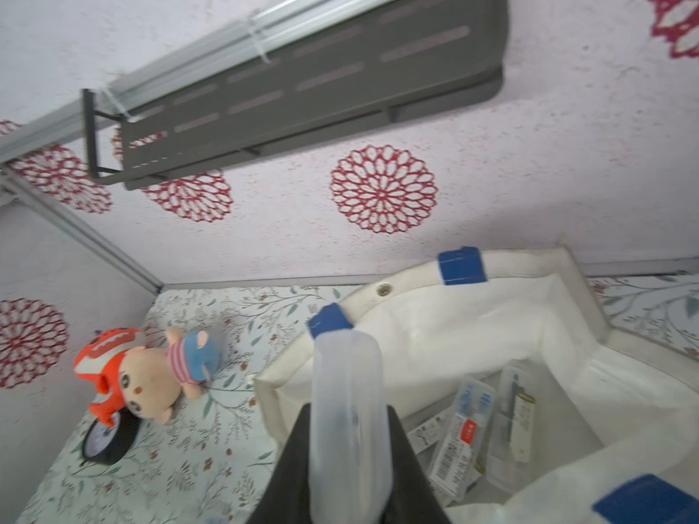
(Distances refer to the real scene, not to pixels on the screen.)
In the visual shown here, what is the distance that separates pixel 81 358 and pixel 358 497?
787mm

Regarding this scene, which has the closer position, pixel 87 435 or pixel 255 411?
pixel 255 411

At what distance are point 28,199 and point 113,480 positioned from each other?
22.47 inches

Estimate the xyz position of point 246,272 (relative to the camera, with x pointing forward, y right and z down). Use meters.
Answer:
(0.734, -0.259, 0.024)

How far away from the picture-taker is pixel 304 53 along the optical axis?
29.3cm

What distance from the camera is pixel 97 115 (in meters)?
0.38

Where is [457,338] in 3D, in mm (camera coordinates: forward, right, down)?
(357, 131, 85)

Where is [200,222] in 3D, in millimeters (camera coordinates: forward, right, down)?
(618, -316, -80)

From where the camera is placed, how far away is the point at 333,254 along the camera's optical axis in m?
0.61

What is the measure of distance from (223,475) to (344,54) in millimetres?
569

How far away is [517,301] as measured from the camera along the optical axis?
0.29 meters

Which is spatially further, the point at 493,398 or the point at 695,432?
the point at 493,398

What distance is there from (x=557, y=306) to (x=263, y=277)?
0.62 meters

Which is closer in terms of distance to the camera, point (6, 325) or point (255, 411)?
point (255, 411)

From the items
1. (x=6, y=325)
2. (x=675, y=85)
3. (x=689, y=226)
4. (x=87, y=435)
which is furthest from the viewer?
(x=6, y=325)

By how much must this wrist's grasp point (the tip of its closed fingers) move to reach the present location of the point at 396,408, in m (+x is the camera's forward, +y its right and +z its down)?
(0.307, 0.064, 0.137)

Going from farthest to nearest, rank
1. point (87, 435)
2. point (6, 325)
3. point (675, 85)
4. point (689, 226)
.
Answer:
point (6, 325) → point (87, 435) → point (689, 226) → point (675, 85)

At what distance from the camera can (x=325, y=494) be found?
68 mm

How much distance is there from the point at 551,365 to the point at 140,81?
1.958 ft

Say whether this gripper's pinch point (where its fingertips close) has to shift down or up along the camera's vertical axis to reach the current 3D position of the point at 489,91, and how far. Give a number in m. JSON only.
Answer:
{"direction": "up", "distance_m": 0.173}

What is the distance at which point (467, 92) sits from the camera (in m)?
0.23

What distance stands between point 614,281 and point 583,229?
0.267 ft

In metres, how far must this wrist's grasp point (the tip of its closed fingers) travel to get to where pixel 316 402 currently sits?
0.03

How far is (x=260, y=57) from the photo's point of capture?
315mm

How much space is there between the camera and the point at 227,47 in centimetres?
31.4

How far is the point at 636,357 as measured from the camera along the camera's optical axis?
199 mm

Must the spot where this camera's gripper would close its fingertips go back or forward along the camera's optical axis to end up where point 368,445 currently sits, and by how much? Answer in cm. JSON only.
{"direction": "back", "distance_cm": 2.4}
